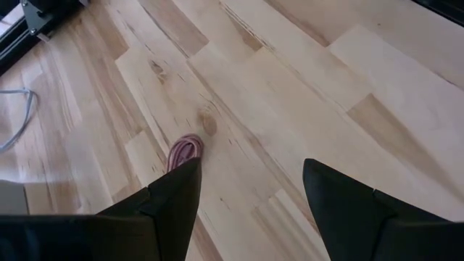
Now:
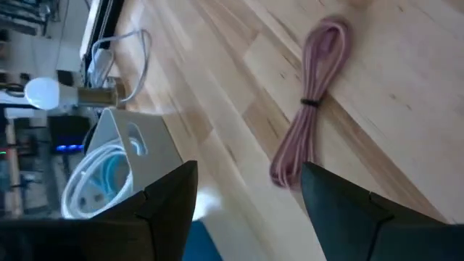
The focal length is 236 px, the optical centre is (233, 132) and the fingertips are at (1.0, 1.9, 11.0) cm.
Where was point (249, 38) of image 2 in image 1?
[134, 131]
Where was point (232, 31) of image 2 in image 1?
[121, 121]
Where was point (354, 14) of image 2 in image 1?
[205, 137]
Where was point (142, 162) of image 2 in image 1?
out of view
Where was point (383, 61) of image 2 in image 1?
[218, 172]
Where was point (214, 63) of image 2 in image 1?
[99, 143]
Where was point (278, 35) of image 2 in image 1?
[155, 136]
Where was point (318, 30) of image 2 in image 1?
[181, 142]
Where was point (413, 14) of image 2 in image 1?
[236, 147]
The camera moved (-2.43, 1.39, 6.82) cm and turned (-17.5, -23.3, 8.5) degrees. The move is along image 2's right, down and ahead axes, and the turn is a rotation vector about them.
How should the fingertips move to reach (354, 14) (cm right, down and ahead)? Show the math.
Same point in image 1: (205, 137)
Lens distortion: small
With the camera's turn undone = (205, 137) rotated by (17.5, 23.3, -8.5) degrees = (300, 58)
Disparity in x = 300 - 354 = -54 px
Pixels from centre = 300 - 233 = 67 px
Depth = (focal length * move right - pixels from centre * move ahead) / disparity = (236 * (-2.43) - 67 * 6.82) / (-54) = (-573.48 - 456.94) / (-54) = -1030.42 / (-54) = 19.1 cm
Right of the camera ~ 9.9 cm
Down from the camera ~ -9.7 cm
From the fingertips = (right, down, depth) - fingertips = (9.9, -9.7, 19.1) - (1.0, 1.9, 11.0) = (8.9, -11.6, 8.1) cm
Would the fingertips close on that exact spot? no
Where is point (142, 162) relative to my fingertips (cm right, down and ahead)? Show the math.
Same point in image 1: out of view, so can't triangulate
Estimated depth ~ 31.1 cm
Right of the camera = (x - centre x) * depth / focal length = (142 - 233) * 31.1 / 236 = -12.0 cm
Down from the camera = (y - centre y) * depth / focal length = (162 - 132) * 31.1 / 236 = 4.0 cm
From the fingertips = (right, down, depth) - fingertips = (-12.0, 4.0, 31.1) - (1.0, 1.9, 11.0) = (-13.0, 2.1, 20.1) cm
Would the fingertips close on that exact spot? no
